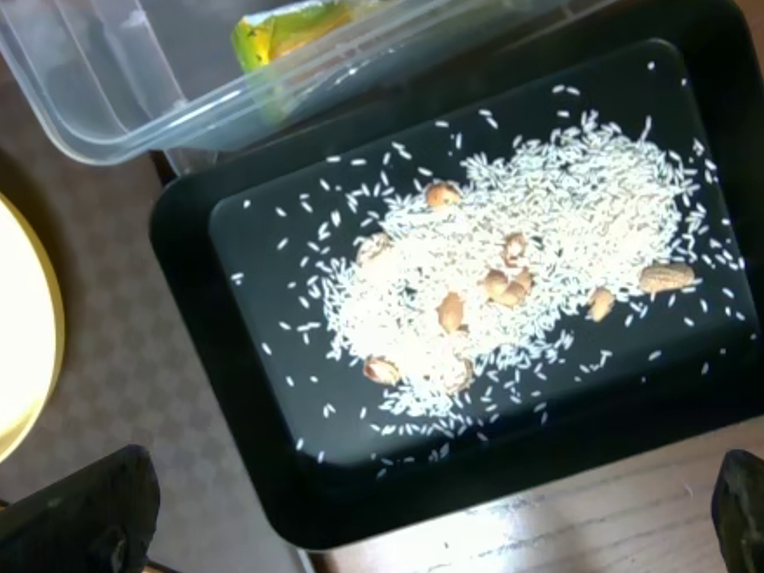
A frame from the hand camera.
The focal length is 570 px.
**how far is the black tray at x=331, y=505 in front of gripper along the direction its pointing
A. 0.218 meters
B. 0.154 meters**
B

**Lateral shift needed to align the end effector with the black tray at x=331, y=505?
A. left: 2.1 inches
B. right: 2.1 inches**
A

